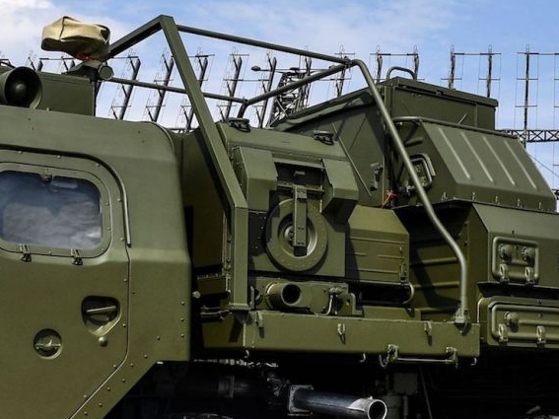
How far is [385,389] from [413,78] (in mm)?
1951

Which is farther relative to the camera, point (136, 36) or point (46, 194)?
point (136, 36)

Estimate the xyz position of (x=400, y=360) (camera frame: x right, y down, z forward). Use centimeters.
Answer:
(61, 75, 618)

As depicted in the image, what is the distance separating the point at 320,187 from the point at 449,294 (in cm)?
99

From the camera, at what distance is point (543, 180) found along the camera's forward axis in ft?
23.8

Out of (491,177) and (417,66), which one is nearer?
(491,177)

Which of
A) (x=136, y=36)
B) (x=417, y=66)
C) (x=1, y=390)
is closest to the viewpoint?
(x=1, y=390)

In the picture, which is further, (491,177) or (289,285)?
(491,177)

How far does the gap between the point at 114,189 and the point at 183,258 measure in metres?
0.43

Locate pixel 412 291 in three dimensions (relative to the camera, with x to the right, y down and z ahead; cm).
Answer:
(74, 45, 687)

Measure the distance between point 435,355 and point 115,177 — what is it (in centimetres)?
181

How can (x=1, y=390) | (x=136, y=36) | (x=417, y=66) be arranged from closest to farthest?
(x=1, y=390) → (x=136, y=36) → (x=417, y=66)

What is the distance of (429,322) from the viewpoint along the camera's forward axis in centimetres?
619

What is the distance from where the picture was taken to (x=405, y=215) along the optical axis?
7110mm

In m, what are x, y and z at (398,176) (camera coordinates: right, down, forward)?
(0.69, -0.19, 7.19)

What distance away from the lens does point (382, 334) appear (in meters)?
6.01

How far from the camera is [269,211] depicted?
6019 millimetres

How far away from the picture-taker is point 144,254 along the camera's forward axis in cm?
556

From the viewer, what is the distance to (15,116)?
5.59 m

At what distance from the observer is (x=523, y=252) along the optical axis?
673cm

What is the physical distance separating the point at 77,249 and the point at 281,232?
1.05 metres

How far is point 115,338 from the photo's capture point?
5.45 meters

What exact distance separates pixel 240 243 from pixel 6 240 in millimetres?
1009
